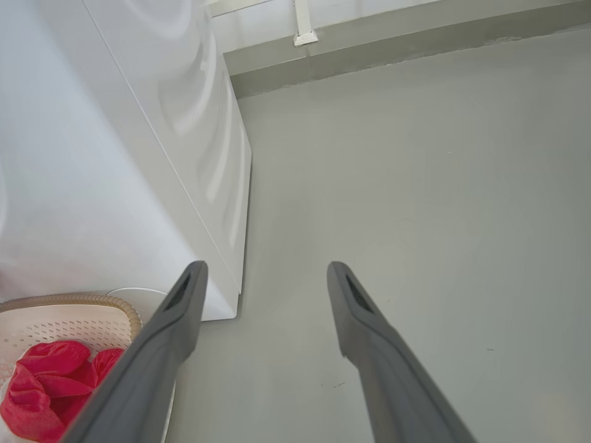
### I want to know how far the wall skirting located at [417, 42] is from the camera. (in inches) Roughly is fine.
Close to 37 inches.

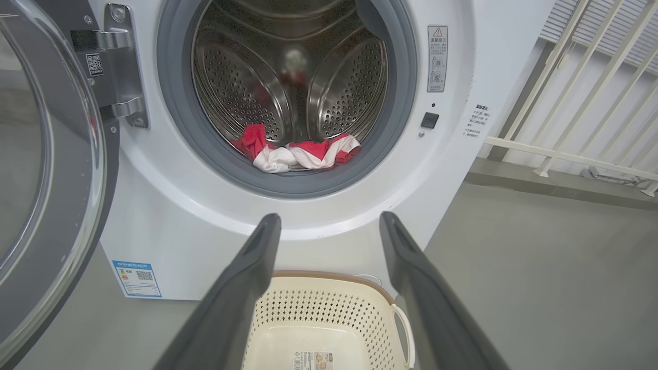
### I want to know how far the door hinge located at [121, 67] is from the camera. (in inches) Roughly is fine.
Close to 11 inches.

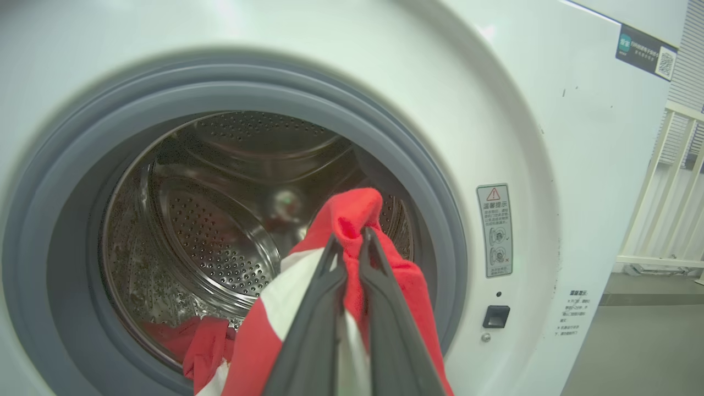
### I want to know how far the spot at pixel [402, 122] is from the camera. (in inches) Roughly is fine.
Close to 7 inches.

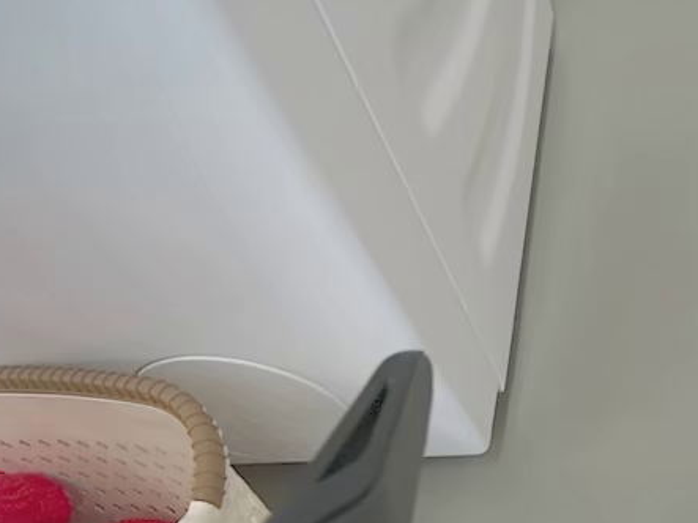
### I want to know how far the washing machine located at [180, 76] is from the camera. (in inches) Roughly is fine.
Close to 10 inches.

